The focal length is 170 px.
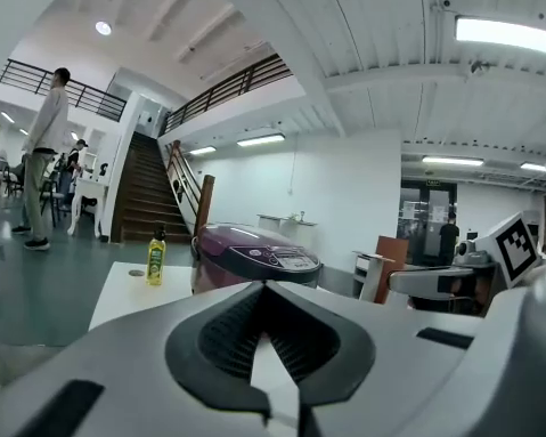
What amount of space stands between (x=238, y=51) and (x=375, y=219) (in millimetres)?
6599

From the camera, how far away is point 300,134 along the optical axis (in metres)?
3.335

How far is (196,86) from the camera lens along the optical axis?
222.73 inches

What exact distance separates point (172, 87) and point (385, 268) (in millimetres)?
8507

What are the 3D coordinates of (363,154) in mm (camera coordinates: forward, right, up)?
(2680, 1570, 1064)

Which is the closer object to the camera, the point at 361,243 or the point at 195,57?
the point at 361,243

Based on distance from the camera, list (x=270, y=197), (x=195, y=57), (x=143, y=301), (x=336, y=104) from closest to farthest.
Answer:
(x=143, y=301) → (x=336, y=104) → (x=270, y=197) → (x=195, y=57)

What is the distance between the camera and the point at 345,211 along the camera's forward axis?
2828 mm

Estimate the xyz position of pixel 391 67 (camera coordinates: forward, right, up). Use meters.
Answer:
(1.289, 1.365, 1.608)

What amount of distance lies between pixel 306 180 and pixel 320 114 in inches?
48.91

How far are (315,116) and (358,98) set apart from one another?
858mm

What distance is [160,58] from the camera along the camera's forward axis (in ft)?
13.431

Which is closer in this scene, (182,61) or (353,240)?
(353,240)

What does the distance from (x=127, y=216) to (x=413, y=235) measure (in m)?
6.555

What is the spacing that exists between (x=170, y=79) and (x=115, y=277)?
7900 mm

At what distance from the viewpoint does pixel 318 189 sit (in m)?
3.098

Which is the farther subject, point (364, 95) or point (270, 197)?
point (270, 197)

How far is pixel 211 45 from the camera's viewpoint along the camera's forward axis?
3.963m

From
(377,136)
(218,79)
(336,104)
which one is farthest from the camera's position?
(218,79)

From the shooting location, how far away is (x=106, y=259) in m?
1.343

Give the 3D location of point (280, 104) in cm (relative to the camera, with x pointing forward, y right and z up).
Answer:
(214.2, 13.5, 161.9)

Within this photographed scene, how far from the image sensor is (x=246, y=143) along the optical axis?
3.382 metres

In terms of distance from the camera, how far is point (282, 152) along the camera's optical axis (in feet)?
11.699
